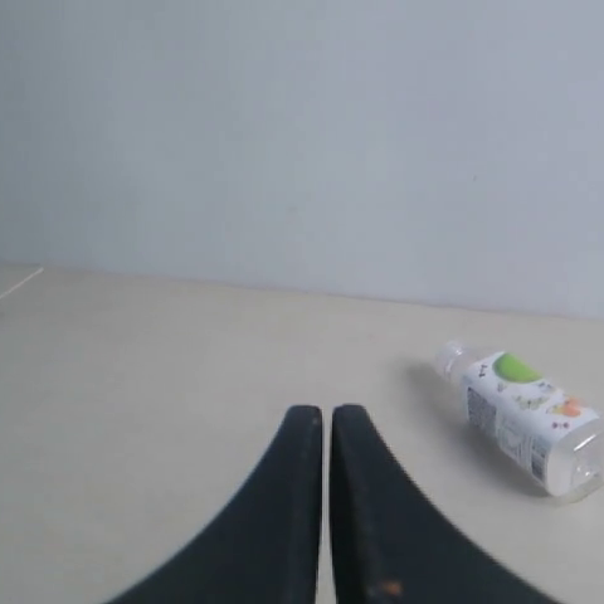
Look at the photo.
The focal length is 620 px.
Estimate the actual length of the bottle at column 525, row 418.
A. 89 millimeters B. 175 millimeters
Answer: B
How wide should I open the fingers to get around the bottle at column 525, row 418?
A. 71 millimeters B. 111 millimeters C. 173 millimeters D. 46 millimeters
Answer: A
